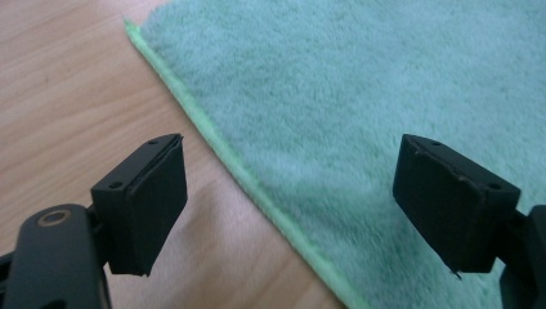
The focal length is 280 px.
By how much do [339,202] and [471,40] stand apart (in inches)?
5.03

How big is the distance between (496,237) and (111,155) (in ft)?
0.461

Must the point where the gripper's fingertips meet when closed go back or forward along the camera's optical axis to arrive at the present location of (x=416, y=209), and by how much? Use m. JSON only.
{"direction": "back", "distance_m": 0.025}

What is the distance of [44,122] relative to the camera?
13.1 centimetres

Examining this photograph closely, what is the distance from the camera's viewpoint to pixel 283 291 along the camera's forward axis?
0.104 metres

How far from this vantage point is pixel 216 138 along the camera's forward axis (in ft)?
0.385

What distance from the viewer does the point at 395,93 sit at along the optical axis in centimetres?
13.4

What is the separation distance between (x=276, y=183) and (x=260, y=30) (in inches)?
3.61

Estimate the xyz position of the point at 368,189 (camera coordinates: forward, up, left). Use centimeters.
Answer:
(10.5, -1.3, -3.6)

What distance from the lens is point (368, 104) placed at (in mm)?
129

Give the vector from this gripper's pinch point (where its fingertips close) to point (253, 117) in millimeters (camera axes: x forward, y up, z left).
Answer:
(11, 18, 19)

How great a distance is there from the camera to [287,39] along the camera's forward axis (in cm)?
15.0

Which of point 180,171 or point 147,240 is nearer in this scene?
point 147,240

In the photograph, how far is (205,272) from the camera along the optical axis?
0.350 ft

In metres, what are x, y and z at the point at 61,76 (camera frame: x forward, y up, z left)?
(0.142, 0.040, 0.109)

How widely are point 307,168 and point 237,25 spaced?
0.094 meters

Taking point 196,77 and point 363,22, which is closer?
point 196,77

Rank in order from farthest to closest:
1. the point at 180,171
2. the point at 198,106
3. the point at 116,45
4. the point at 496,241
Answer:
the point at 116,45 → the point at 198,106 → the point at 180,171 → the point at 496,241

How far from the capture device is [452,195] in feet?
0.236

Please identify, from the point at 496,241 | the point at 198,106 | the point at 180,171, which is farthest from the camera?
the point at 198,106

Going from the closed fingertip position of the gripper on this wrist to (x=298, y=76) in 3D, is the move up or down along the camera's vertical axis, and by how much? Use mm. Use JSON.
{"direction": "up", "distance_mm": 40}

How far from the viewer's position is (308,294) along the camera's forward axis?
104mm

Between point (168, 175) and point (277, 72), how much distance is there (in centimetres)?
7.7

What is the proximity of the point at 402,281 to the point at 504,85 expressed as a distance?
113 mm

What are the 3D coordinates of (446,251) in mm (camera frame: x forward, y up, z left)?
(74, -26, -46)

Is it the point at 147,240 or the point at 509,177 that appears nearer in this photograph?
the point at 147,240

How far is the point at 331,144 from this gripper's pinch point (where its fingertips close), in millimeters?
16
